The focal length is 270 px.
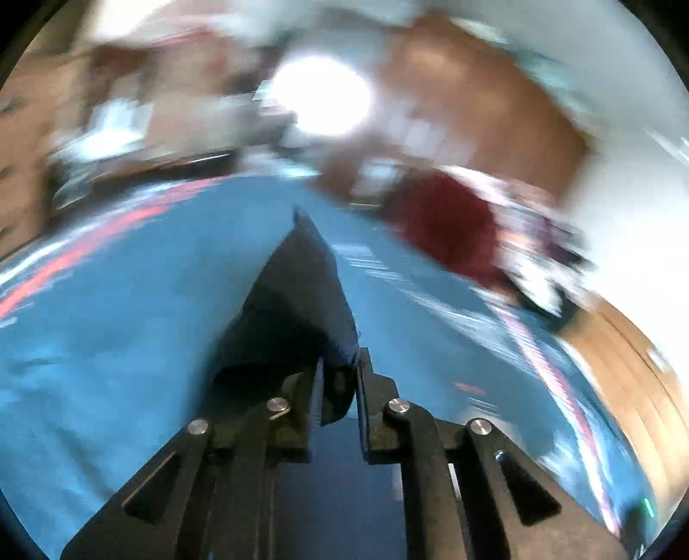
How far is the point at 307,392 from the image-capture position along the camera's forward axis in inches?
3.39

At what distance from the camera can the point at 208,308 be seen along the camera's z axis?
0.28 metres

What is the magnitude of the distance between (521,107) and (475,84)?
0.39m

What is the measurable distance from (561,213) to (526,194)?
0.38 m

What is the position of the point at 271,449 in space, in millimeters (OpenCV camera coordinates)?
(-20, 42, 61)

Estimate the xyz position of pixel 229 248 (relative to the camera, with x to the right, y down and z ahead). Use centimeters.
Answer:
(-18.2, -7.0, 39.3)

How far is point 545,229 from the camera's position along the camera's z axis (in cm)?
125.2

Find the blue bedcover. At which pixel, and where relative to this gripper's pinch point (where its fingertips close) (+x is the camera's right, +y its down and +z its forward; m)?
[128,323], offset (-0.216, -0.004, 0.072)

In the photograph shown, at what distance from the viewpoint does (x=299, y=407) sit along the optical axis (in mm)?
79

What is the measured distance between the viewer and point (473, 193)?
44.50 inches

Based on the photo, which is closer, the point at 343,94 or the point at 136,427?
the point at 136,427

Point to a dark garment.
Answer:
(301, 293)

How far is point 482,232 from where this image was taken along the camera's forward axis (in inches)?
46.07

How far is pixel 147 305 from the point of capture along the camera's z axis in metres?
0.23

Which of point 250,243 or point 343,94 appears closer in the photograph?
point 250,243

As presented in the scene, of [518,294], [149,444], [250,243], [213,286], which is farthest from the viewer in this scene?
[518,294]

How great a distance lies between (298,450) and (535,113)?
228.0cm

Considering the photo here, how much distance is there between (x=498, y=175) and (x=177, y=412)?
6.617ft

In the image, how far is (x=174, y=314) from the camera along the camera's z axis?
0.25 meters
